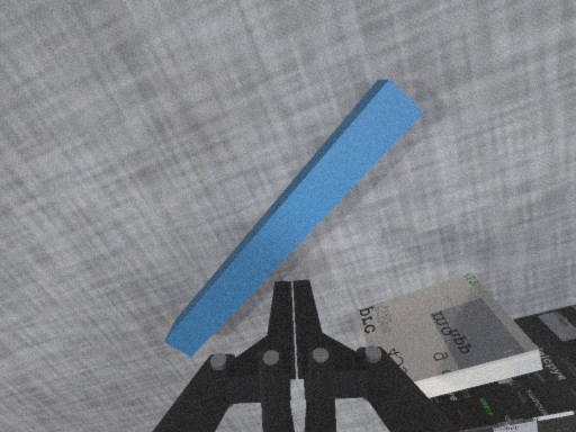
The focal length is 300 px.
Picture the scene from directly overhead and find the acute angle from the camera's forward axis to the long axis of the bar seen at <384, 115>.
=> 34 degrees
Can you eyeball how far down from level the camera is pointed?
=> 65 degrees
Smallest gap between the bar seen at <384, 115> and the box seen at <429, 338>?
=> 6.8 centimeters
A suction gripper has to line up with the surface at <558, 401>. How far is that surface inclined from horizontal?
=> 90 degrees
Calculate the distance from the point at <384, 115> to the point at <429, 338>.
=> 11.5 centimeters
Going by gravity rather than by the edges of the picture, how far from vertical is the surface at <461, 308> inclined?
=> 0 degrees
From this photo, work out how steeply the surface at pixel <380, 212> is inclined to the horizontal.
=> 0 degrees
